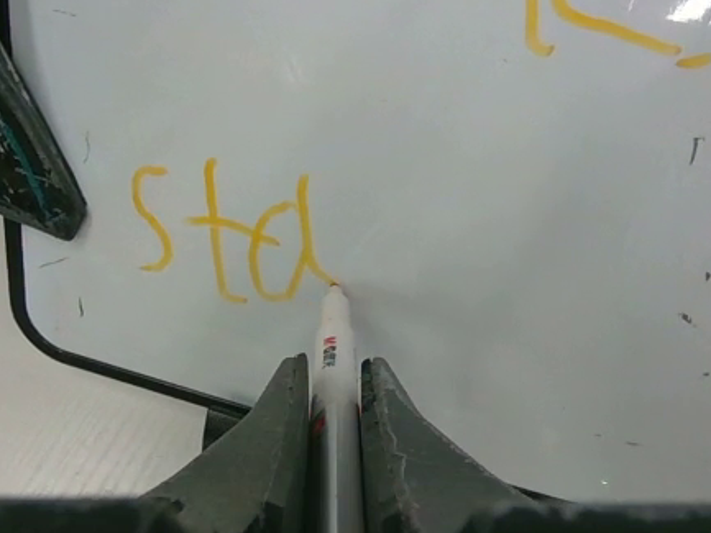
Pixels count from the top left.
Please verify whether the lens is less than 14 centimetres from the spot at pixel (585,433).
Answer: no
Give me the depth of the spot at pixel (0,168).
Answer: approximately 23.3 centimetres
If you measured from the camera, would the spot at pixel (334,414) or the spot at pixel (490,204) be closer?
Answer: the spot at pixel (334,414)
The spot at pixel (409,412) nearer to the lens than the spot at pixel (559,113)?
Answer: yes
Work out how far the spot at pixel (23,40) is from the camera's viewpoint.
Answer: approximately 22.6 centimetres
